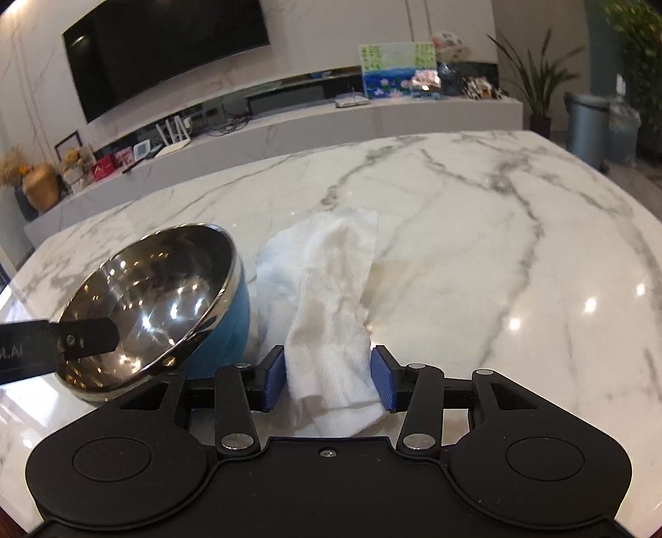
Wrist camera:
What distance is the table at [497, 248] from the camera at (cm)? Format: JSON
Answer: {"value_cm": 22.6}
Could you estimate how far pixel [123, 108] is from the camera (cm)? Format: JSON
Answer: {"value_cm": 132.2}
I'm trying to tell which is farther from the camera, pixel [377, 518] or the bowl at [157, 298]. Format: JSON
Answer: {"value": "bowl at [157, 298]"}
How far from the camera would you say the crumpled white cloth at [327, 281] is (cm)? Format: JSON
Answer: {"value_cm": 15.7}
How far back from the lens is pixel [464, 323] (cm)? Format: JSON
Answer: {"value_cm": 18.0}
